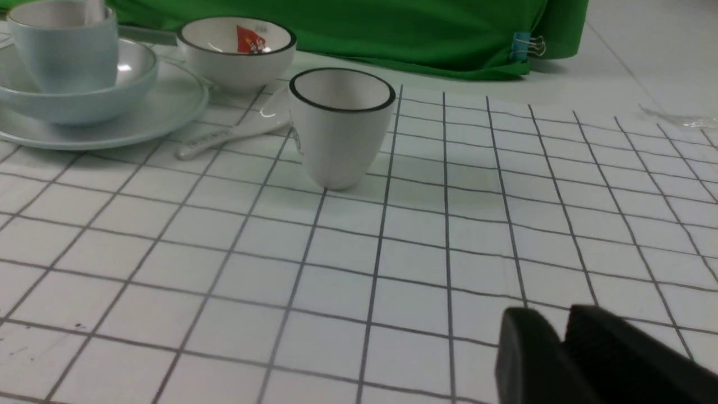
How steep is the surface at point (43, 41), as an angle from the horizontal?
Approx. 83 deg.

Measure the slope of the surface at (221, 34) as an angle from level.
Approx. 54 deg.

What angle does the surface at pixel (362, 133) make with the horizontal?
Approx. 81 deg.

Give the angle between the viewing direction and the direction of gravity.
Approx. 54 deg.

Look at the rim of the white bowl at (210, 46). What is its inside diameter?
Approx. 0.109 m.

